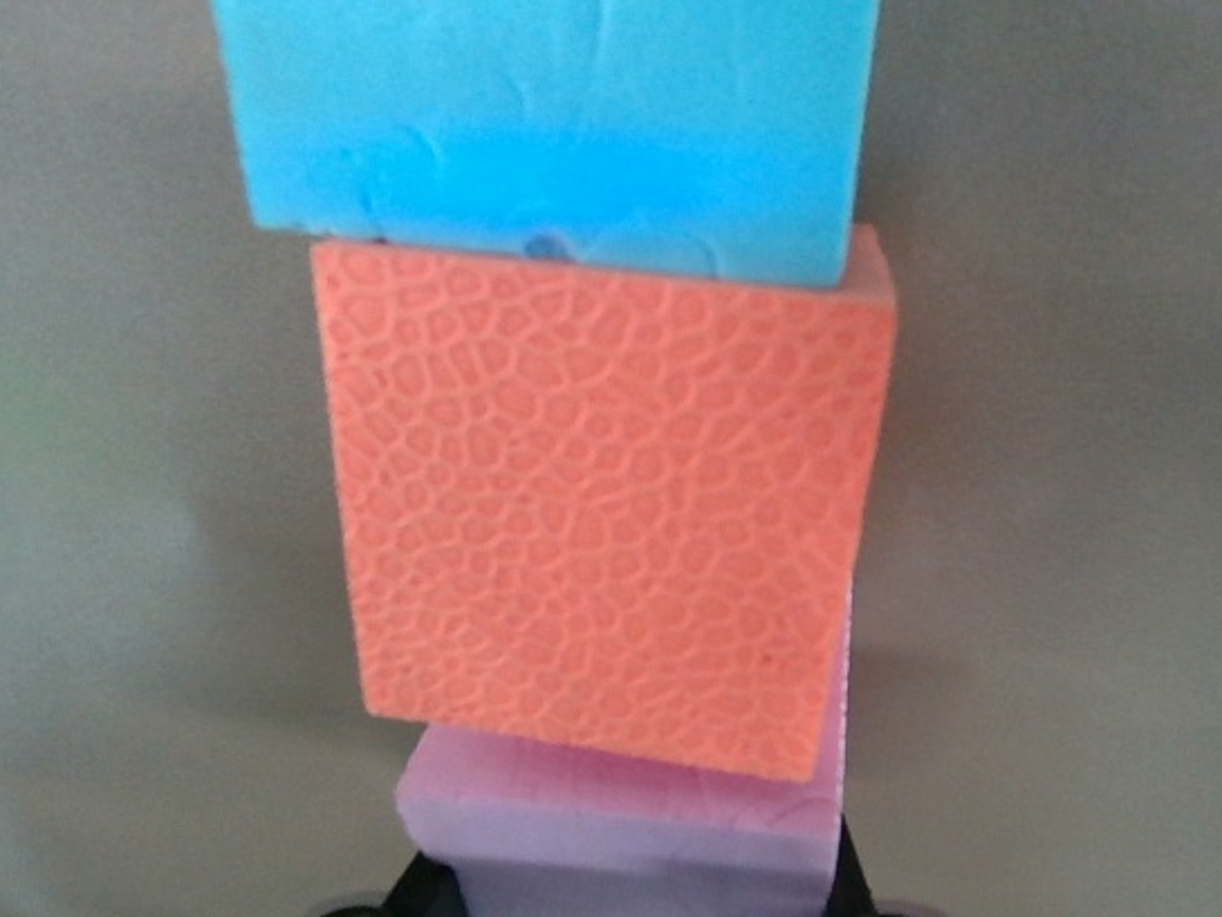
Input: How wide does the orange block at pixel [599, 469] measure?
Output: 0.060 m
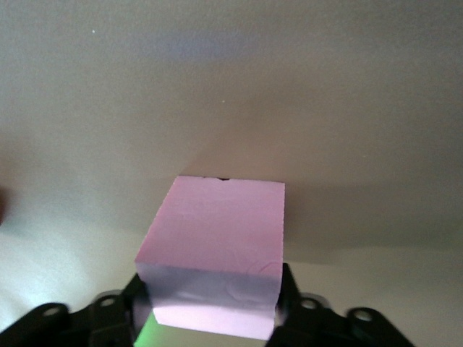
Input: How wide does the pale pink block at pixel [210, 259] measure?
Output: 0.061 m
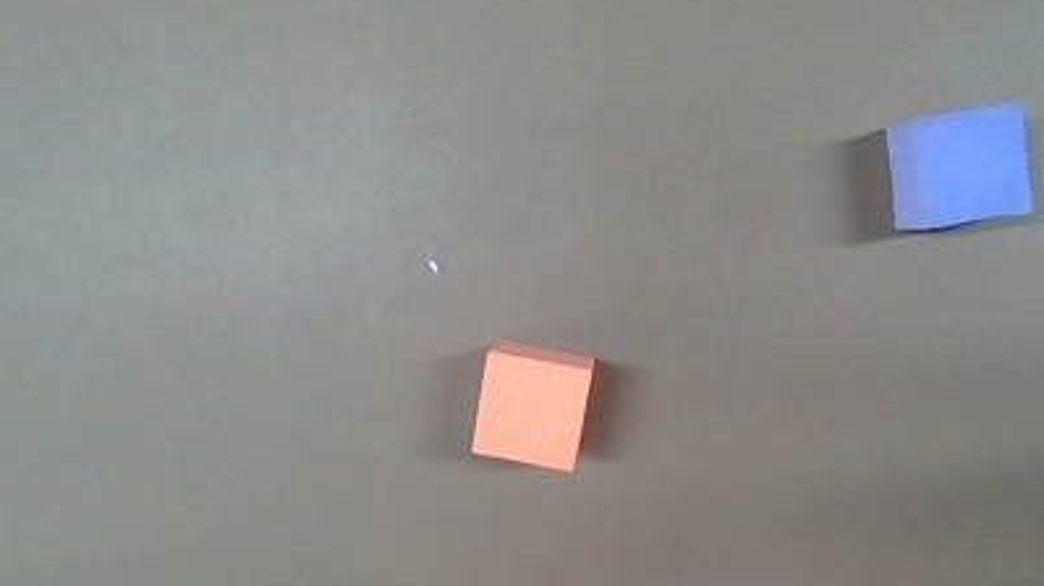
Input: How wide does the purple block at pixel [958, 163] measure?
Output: 0.072 m
